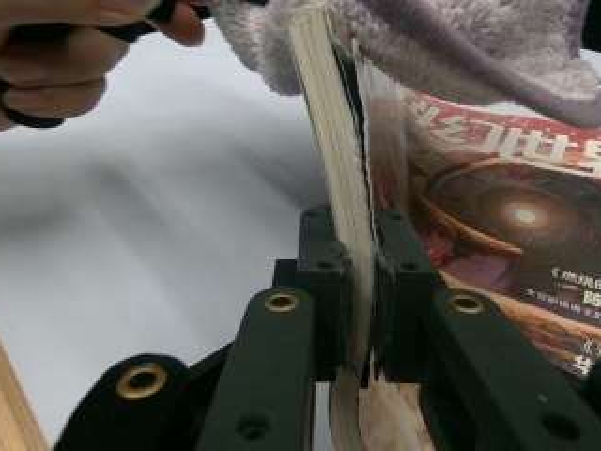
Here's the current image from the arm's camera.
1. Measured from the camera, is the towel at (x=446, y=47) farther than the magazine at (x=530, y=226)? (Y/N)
N
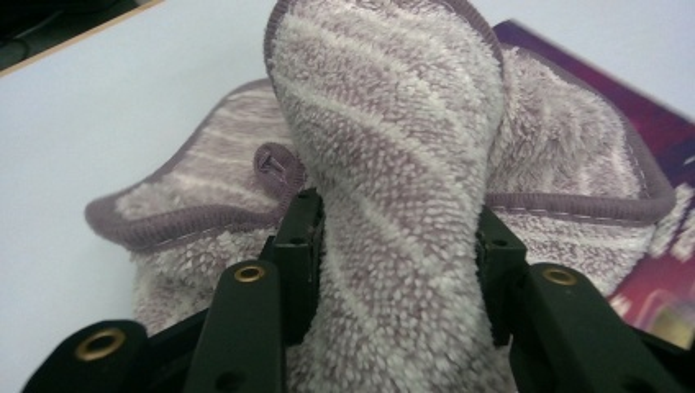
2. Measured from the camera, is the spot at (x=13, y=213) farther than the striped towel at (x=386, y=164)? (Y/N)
Y
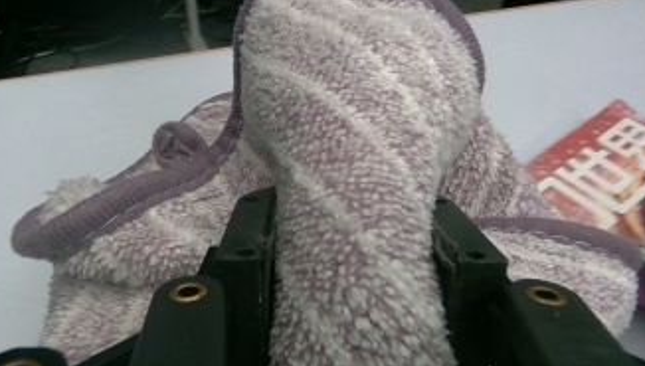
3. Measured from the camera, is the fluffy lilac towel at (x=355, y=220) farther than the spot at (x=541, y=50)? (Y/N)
N
